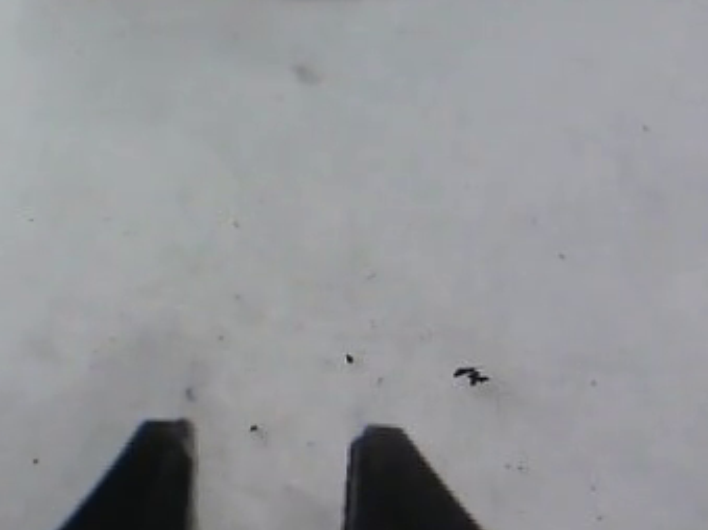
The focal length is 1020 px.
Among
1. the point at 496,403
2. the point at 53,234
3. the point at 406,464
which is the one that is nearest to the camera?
the point at 406,464

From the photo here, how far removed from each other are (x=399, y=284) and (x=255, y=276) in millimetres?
48

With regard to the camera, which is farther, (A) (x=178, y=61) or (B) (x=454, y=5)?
(A) (x=178, y=61)

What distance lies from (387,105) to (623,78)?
0.225ft

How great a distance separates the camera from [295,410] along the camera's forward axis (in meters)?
0.28

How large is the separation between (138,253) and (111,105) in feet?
0.22

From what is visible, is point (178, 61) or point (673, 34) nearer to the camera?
point (673, 34)

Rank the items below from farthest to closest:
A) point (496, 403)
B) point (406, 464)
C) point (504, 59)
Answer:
1. point (504, 59)
2. point (496, 403)
3. point (406, 464)

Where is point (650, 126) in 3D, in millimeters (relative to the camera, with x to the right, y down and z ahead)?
(76, -36, 271)

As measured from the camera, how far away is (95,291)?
1.094 ft

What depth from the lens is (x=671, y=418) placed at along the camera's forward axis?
0.788 ft

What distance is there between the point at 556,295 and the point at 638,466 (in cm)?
4.7

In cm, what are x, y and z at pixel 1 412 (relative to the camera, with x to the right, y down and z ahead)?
(-11.6, 4.9, 33.0)

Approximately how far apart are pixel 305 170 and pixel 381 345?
0.07 meters

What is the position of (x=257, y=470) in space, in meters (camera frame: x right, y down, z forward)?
(-0.026, 0.056, 0.280)

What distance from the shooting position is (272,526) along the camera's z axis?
27.1 cm

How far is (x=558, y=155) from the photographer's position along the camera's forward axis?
10.99 inches

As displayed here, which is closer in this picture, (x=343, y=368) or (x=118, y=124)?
(x=343, y=368)

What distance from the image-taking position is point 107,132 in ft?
1.19

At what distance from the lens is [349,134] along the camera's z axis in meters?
0.31

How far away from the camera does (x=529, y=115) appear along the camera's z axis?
0.29 metres

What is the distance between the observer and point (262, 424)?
285 millimetres
